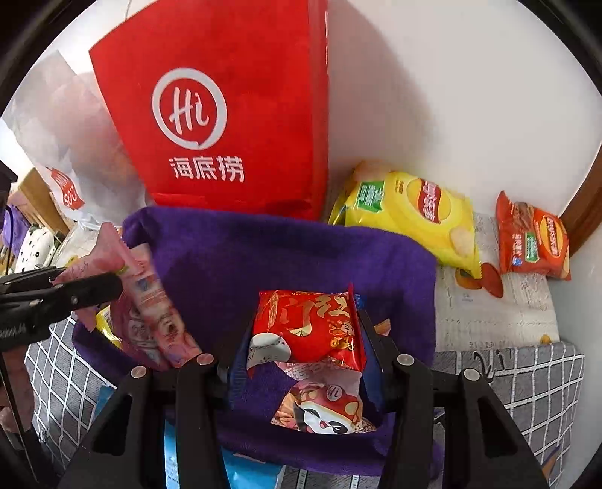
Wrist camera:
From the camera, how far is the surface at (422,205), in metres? 0.235 m.
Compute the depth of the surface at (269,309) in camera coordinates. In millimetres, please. 110 mm.
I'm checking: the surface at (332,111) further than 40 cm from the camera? No.
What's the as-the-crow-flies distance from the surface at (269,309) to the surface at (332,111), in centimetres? 23.6 cm.
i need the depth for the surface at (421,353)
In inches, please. 5.7 in.
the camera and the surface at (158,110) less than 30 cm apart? Yes.
